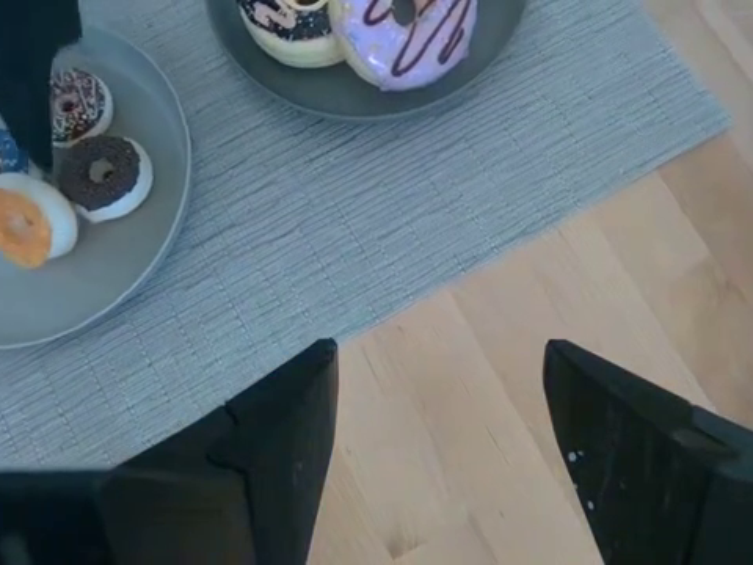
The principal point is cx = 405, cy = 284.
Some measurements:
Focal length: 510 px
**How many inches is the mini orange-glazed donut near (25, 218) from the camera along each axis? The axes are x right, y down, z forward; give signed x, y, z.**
(-7.9, -1.2, 10.5)

